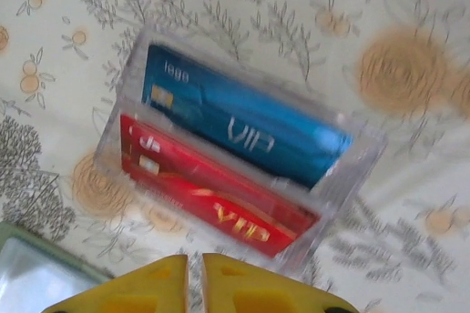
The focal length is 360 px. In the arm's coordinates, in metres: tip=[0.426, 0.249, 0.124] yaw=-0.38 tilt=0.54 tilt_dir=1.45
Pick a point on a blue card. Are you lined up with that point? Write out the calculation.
Blue card: pixel (243, 123)
Spot straight below the gripper: (219, 222)
Error right in the image: about 0.014 m
Error up in the image: about 0.045 m
Image right, in the arm's axes = (cos(yaw), sin(yaw)) = (cos(-0.38), sin(-0.38)) = (0.929, -0.371)
Image up, in the arm's axes = (-sin(yaw), cos(yaw)) = (0.371, 0.929)
Move = error right * image right + error up * image up = 0.014 * (0.929, -0.371) + 0.045 * (0.371, 0.929) = (0.030, 0.037) m
New position = tip + move = (0.426, 0.249) + (0.030, 0.037) = (0.456, 0.286) m
Distance to move = sqrt(0.030^2 + 0.037^2) = 0.048 m
Lined up (within 0.02 m)? 0.048 >= 0.02, so no
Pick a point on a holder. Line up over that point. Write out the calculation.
Holder: pixel (341, 182)
Spot straight below the gripper: (219, 222)
Error right in the image: about 0.051 m
Error up in the image: about 0.020 m
Image right, in the arm's axes = (cos(yaw), sin(yaw)) = (cos(-0.38), sin(-0.38)) = (0.929, -0.371)
Image up, in the arm's axes = (-sin(yaw), cos(yaw)) = (0.371, 0.929)
Move = error right * image right + error up * image up = 0.051 * (0.929, -0.371) + 0.020 * (0.371, 0.929) = (0.055, 0.000) m
New position = tip + move = (0.426, 0.249) + (0.055, 0.000) = (0.481, 0.249) m
Distance to move = sqrt(0.055^2 + 0.000^2) = 0.055 m
Lined up to begin with (within 0.02 m)? 0.055 >= 0.02, so no
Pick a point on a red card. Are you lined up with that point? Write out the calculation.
Red card: pixel (211, 196)
Spot straight below the gripper: (219, 222)
Error right in the image: about -0.002 m
Error up in the image: about 0.014 m
Image right, in the arm's axes = (cos(yaw), sin(yaw)) = (cos(-0.38), sin(-0.38)) = (0.929, -0.371)
Image up, in the arm's axes = (-sin(yaw), cos(yaw)) = (0.371, 0.929)
Move = error right * image right + error up * image up = -0.002 * (0.929, -0.371) + 0.014 * (0.371, 0.929) = (0.003, 0.014) m
New position = tip + move = (0.426, 0.249) + (0.003, 0.014) = (0.429, 0.263) m
Distance to move = sqrt(0.003^2 + 0.014^2) = 0.014 m
Lined up (within 0.02 m)? 0.014 < 0.02, so yes
